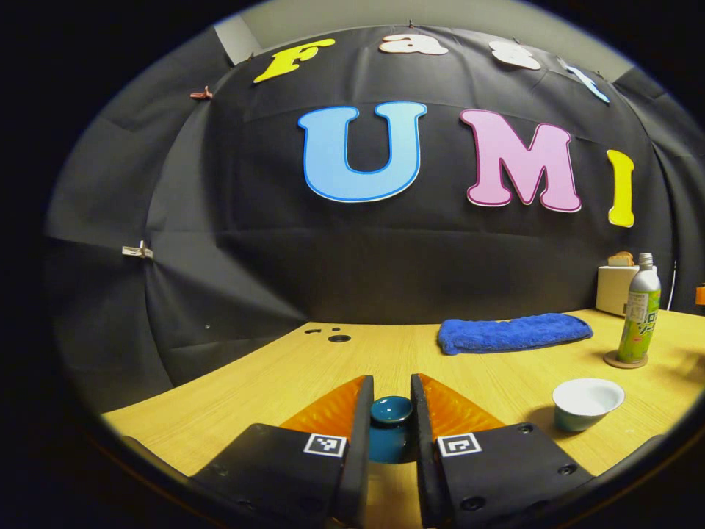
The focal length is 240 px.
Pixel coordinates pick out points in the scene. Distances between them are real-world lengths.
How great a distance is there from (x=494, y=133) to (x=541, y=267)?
44.5cm

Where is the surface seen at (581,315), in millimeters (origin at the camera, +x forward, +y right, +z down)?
(446, 695, 180)

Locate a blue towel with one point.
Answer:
(512, 332)

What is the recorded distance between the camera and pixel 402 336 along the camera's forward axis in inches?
21.30

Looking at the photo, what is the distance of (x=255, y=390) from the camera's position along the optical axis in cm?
27.4

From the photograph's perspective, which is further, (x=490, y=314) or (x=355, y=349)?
(x=490, y=314)

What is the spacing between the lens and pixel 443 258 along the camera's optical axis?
1.824 feet

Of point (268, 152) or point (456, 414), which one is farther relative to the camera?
point (268, 152)

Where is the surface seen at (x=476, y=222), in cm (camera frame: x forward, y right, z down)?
(51.7, 30.4, -12.1)

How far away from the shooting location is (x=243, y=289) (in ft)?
2.050

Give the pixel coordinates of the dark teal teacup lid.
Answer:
(390, 427)

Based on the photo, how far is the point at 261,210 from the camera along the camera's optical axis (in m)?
0.595

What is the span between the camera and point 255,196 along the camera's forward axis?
1.927 feet

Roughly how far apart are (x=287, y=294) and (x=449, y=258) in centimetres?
45.8

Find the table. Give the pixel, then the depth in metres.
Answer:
(333, 367), 0.376 metres

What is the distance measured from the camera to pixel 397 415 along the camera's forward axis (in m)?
0.097

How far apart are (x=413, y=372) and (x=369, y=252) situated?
34.5cm

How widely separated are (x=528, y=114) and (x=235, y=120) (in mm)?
902

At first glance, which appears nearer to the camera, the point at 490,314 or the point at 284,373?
the point at 284,373

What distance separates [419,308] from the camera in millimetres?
602
